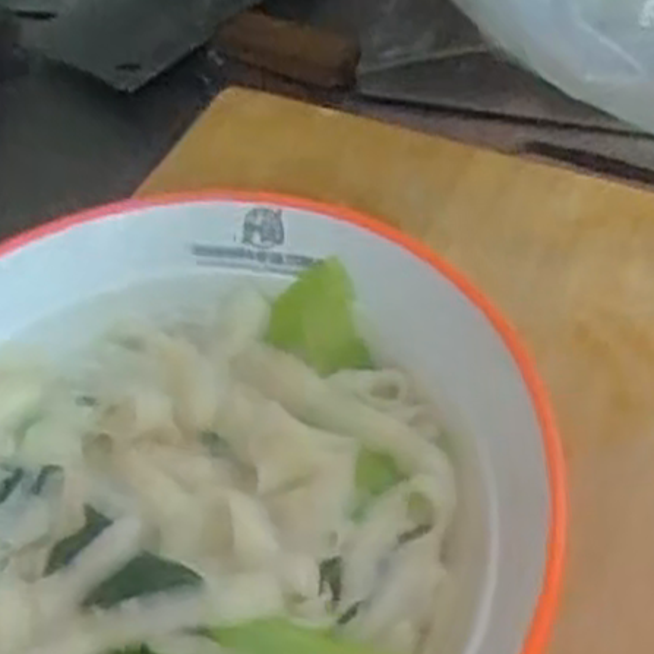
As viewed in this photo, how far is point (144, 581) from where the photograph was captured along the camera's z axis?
1.043 ft

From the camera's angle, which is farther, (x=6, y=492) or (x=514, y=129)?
(x=514, y=129)

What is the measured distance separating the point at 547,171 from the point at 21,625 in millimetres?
269

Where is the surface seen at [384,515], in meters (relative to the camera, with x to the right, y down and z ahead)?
(0.016, 0.053, 0.333)

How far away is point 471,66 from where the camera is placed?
52.7 cm

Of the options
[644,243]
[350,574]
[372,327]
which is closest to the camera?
[350,574]

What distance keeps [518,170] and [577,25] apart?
0.234 feet

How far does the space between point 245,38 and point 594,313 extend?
248 mm

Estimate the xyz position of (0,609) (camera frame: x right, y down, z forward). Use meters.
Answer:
(-0.090, 0.078, 0.337)

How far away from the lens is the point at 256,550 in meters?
0.331

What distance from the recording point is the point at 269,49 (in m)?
0.579

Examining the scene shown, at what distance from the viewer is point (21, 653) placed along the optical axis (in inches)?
12.90

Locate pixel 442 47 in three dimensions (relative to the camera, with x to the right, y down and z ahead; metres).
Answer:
(0.053, -0.128, 0.525)

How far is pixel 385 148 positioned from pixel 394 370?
0.563ft

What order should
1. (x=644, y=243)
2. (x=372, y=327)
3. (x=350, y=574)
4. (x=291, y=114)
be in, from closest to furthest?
(x=350, y=574) → (x=372, y=327) → (x=644, y=243) → (x=291, y=114)

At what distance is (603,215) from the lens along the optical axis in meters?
0.457

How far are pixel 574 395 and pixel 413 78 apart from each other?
0.195 m

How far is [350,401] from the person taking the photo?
0.351 m

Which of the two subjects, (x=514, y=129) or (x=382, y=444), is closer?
(x=382, y=444)

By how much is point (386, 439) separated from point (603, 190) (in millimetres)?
175

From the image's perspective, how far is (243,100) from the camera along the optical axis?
534mm

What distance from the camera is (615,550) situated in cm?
38.1

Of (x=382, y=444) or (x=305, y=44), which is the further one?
(x=305, y=44)
